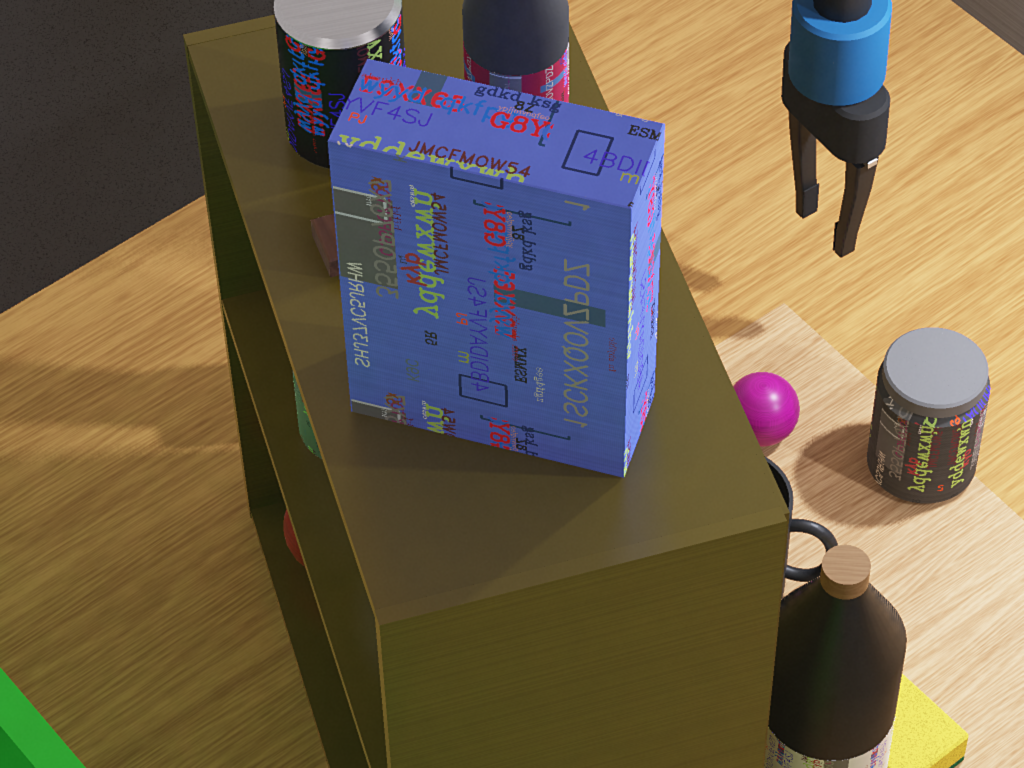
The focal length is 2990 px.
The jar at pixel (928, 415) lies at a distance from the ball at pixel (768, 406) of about thirteen centimetres.
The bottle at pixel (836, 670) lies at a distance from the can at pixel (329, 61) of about fifty centimetres.
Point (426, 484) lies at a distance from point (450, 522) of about three centimetres.
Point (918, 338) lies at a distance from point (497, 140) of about seventy-six centimetres.
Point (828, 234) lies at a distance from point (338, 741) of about sixty-one centimetres.
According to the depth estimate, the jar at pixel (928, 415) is two hundred sixteen centimetres from the camera.
